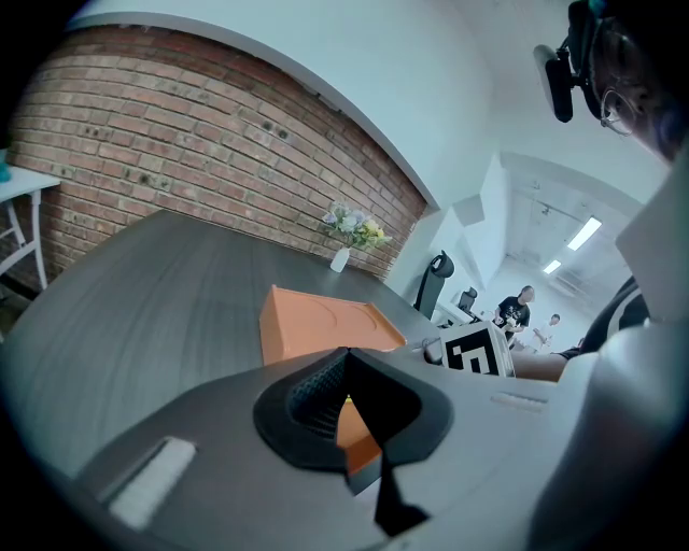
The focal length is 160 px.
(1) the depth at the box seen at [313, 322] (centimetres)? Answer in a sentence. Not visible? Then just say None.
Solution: I'd estimate 24.1 centimetres.
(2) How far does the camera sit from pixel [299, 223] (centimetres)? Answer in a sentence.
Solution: It's 73.4 centimetres away.
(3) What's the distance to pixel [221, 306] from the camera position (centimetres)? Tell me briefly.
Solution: Somewhere near 25.0 centimetres.
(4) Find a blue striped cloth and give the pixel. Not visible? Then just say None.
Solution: None
